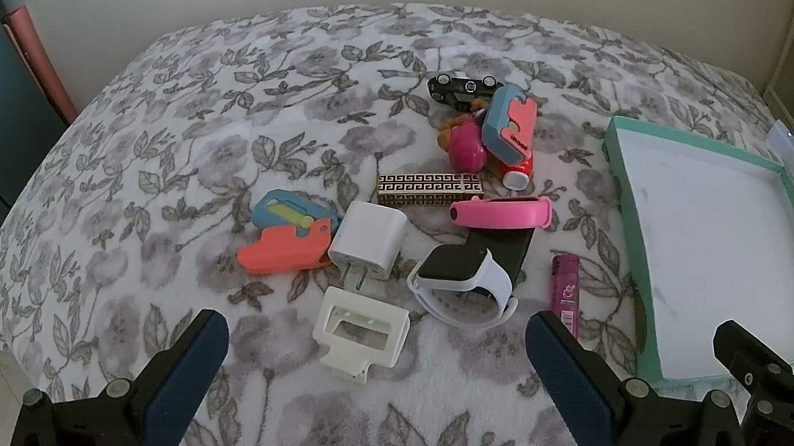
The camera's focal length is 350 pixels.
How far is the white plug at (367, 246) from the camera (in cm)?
23.2
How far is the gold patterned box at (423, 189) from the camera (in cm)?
26.1
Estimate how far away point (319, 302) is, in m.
0.232
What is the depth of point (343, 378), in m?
0.200
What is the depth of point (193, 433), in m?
0.181
